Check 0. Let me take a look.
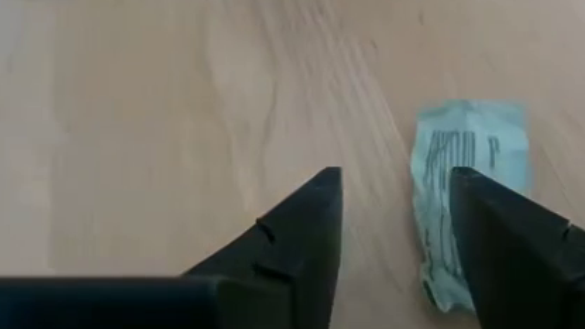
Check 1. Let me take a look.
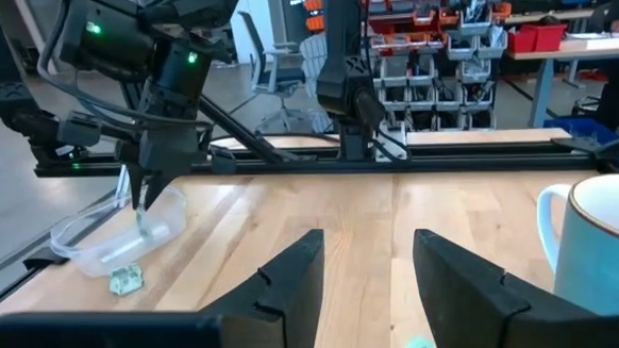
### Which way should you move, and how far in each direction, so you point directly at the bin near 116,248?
274 mm left and 161 mm down, roughly.

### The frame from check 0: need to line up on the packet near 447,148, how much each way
Go 16 mm right and 1 mm up.

